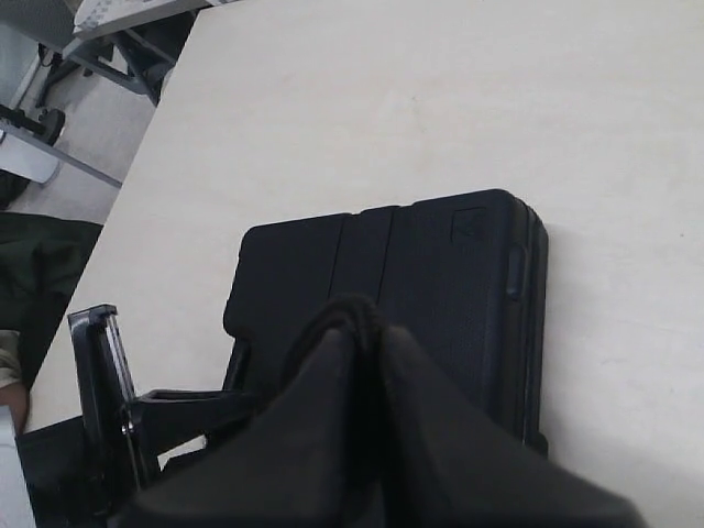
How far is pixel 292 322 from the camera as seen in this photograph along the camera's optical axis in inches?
12.84

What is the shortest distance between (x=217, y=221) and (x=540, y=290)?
342 millimetres

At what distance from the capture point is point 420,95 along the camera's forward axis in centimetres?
42.1

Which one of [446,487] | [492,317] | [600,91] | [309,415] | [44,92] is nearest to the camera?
[446,487]

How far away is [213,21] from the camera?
686 mm

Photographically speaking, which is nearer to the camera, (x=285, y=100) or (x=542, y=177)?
(x=542, y=177)

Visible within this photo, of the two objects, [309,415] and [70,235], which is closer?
[309,415]

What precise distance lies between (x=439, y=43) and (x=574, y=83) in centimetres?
12.5

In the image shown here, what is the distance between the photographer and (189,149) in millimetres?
605

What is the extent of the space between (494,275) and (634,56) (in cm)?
17.3

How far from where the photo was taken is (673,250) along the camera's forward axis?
0.274 meters

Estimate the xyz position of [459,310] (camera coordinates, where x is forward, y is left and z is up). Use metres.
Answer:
(0.265, -0.053, -0.034)

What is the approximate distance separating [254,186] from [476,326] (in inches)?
12.04

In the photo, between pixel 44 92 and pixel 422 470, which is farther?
pixel 44 92

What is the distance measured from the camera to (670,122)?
0.978ft

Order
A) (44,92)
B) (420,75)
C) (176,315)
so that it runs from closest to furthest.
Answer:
(420,75)
(176,315)
(44,92)

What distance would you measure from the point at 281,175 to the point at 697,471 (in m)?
0.367

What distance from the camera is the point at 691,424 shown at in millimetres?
244

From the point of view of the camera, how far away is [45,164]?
259.1 cm

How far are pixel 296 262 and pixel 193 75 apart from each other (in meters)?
0.421

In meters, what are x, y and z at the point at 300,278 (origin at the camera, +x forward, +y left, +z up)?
(0.337, 0.031, -0.023)

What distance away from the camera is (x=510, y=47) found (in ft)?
1.259

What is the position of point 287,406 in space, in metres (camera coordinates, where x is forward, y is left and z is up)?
(0.081, 0.009, -0.025)
